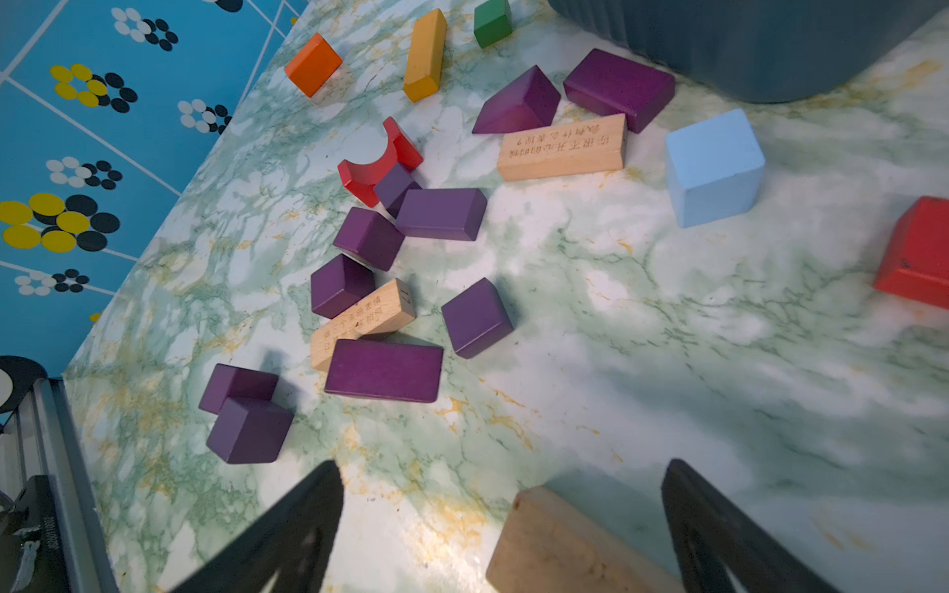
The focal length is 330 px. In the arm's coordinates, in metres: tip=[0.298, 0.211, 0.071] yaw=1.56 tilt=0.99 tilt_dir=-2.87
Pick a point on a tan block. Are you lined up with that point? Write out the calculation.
Tan block: pixel (560, 545)
Where the gripper would land if lowered straight down: (549, 475)
Error right in the image ≈ 0.009 m
Error up in the image ≈ -0.019 m
Image right, in the arm's axes = (cos(yaw), sin(yaw)) = (cos(1.56), sin(1.56)) = (0.011, 1.000)
Image up, in the arm's axes = (-sin(yaw), cos(yaw)) = (-1.000, 0.011)
Move = error right × image right + error up × image up = 0.009 × (0.011, 1.000) + (-0.019) × (-1.000, 0.011) = (0.019, 0.009) m
Target = tip + move = (0.298, 0.211) + (0.019, 0.009) = (0.317, 0.220) m
Length of the move = √(0.019² + 0.009²) = 0.021 m
Lined up (within 0.02 m)? 0.021 ≥ 0.02, so no
